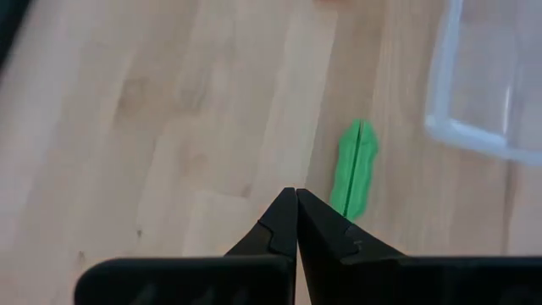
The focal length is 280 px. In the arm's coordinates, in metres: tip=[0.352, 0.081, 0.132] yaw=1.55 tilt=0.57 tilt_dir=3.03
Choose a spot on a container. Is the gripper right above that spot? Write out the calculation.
Container: pixel (484, 88)
Where the gripper would land: (277, 210)
Offset right in the picture ≈ 0.208 m
Offset up in the picture ≈ 0.117 m
Picture right, in the arm's axes = (cos(yaw), sin(yaw)) = (cos(1.55), sin(1.55)) = (0.021, 1.000)
Picture up, in the arm's axes = (-sin(yaw), cos(yaw)) = (-1.000, 0.021)
Move = offset right * picture right + offset up * picture up = 0.208 * (0.021, 1.000) + 0.117 * (-1.000, 0.021) = (-0.113, 0.210) m
New position = tip + move = (0.352, 0.081) + (-0.113, 0.210) = (0.239, 0.291) m
Distance to move = sqrt((-0.113)^2 + 0.210^2) = 0.238 m
Lined up (within 0.02 m)? 0.238 >= 0.02, so no
